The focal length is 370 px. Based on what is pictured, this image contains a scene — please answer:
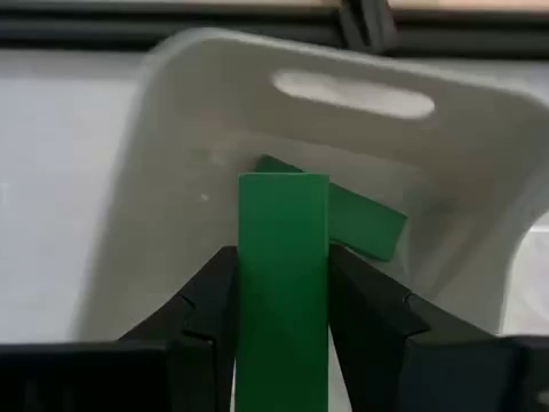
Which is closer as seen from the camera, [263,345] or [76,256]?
[263,345]

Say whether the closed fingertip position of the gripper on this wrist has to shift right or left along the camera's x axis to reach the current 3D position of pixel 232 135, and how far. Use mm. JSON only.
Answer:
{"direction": "left", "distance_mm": 28}

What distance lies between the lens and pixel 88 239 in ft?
0.671

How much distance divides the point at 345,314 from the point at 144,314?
145mm

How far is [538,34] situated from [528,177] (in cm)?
11.8

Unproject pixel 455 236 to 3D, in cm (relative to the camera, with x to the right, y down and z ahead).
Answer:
(8.4, 1.4, 17.7)

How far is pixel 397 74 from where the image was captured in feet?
0.459

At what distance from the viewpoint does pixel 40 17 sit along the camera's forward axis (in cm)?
21.7

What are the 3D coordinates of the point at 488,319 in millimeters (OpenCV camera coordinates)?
(83, 44, 148)

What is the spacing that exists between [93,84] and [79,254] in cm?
10.1

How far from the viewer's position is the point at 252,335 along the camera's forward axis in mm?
94

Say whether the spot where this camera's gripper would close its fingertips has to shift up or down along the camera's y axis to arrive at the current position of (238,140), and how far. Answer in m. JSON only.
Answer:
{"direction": "up", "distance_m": 0.054}

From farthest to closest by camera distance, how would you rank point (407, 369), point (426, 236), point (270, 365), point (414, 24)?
point (414, 24), point (426, 236), point (270, 365), point (407, 369)

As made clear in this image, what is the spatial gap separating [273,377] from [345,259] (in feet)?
0.114

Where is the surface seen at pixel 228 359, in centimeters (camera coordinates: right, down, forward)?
(-0.9, 3.1, 7.4)

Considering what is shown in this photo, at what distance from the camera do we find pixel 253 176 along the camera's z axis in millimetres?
98

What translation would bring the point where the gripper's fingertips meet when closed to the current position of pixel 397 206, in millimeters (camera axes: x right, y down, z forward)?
(59, -17, 87)

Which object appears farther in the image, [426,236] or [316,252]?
[426,236]

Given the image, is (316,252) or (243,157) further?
(243,157)

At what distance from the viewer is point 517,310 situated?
191mm

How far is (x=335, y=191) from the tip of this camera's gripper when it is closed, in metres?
0.089

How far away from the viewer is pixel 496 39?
0.690 feet

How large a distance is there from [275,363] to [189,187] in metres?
0.132

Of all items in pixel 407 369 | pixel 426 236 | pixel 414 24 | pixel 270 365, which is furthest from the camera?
pixel 414 24

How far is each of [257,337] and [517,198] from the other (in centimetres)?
11.5

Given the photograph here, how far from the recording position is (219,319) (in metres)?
0.065

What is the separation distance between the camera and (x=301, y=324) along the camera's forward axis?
0.094 m
